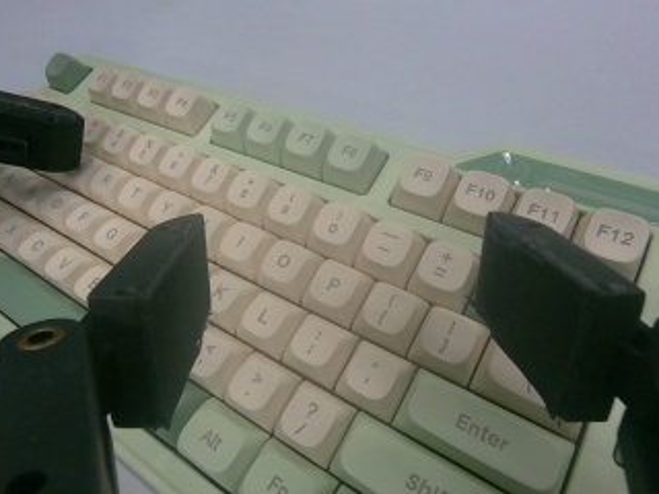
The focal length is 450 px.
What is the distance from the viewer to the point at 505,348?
91 millimetres

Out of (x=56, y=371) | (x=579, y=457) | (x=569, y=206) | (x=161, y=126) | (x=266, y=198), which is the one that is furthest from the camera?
(x=161, y=126)

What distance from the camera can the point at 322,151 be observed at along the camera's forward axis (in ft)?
0.54

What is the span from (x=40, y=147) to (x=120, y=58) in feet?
0.50

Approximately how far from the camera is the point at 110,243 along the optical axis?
167mm

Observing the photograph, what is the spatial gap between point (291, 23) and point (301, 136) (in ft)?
0.50

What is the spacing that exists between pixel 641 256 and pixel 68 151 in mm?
202

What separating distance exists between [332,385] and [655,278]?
92 millimetres

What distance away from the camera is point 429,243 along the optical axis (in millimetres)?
146

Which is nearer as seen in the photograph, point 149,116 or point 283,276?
point 283,276

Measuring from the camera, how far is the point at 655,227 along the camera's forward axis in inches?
5.15

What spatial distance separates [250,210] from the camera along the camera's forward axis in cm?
16.0

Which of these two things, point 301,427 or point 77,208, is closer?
point 301,427

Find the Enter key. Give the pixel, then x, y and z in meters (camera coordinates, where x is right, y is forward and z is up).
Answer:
(482, 431), at (0.038, 0.112, -0.046)

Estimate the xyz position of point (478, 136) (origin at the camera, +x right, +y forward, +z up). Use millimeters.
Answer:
(67, 204, 50)

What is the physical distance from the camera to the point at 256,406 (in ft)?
0.41

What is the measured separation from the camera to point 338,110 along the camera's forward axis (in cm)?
23.0

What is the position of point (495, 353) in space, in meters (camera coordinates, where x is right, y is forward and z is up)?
(0.044, 0.120, -0.028)
